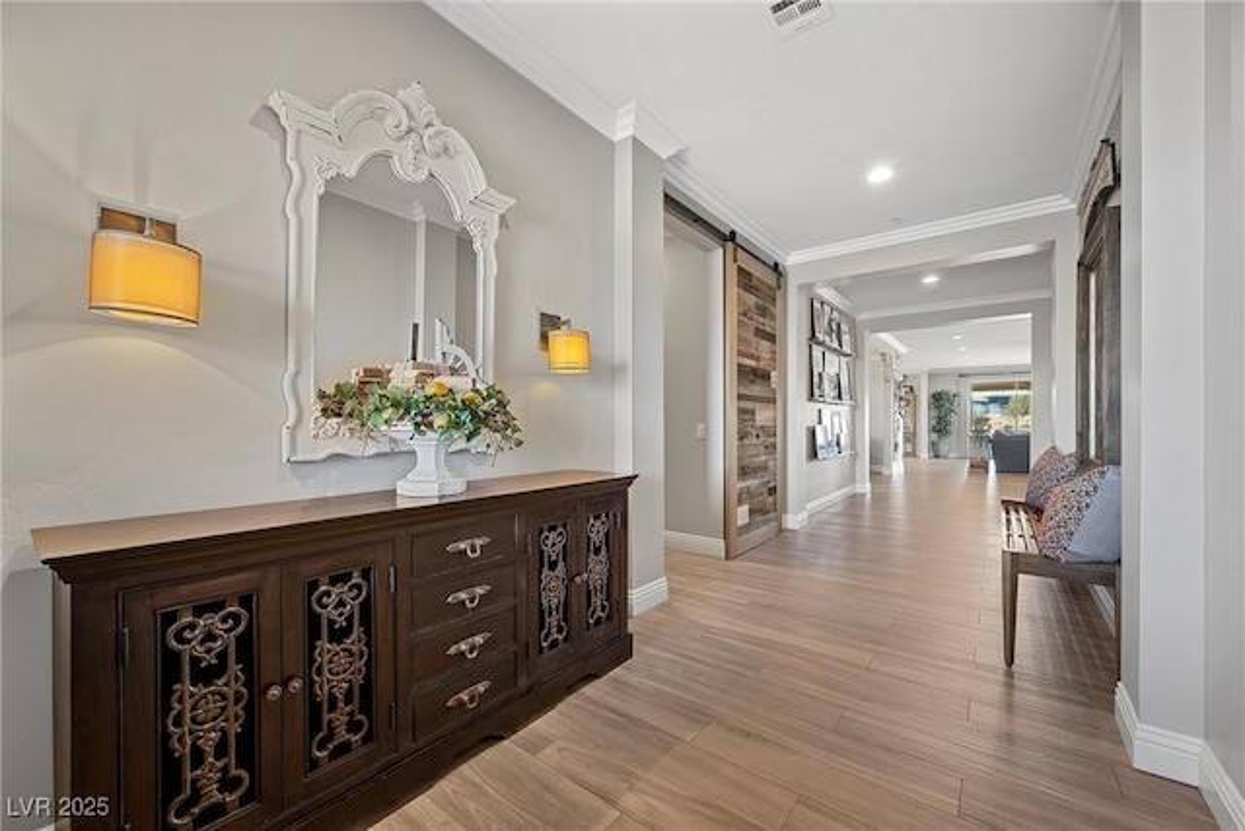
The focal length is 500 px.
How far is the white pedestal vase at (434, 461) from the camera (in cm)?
179.3
